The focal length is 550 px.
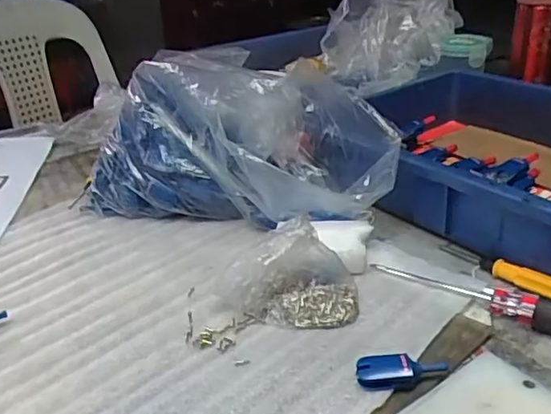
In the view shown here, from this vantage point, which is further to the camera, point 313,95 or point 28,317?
point 313,95

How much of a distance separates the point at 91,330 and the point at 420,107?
0.524 m

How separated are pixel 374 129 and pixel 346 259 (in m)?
0.140

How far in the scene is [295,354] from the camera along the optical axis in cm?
38.7

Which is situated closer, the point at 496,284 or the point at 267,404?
the point at 267,404

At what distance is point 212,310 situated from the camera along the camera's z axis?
0.432m

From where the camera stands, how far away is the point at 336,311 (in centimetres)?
41.7

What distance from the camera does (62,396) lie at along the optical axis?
14.17 inches

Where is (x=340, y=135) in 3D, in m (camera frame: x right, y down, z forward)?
(0.066, -0.073, 0.562)

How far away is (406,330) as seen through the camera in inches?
15.82

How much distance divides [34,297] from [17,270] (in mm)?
50

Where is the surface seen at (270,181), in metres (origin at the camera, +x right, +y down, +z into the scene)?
(-0.004, -0.023, 0.497)

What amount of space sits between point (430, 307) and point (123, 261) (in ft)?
0.899

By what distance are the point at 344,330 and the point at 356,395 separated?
0.211ft

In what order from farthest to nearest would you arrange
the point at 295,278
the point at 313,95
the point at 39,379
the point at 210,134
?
the point at 313,95 → the point at 210,134 → the point at 295,278 → the point at 39,379

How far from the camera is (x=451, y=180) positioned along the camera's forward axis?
0.466m

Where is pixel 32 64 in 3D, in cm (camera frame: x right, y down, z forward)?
(-54.1, -31.7, 123.3)

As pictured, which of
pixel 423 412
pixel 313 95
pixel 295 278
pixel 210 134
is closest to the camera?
pixel 423 412

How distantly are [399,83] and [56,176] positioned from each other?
1.485 feet

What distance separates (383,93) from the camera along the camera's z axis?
0.719 metres

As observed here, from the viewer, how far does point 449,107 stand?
0.763 metres

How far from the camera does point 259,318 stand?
1.380 feet

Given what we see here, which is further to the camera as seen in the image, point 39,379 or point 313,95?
point 313,95
